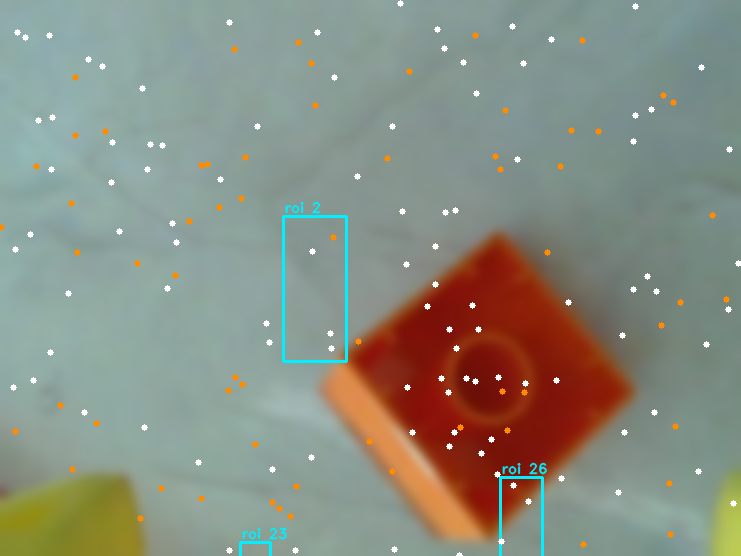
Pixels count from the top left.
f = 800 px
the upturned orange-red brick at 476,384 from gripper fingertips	2.7 cm
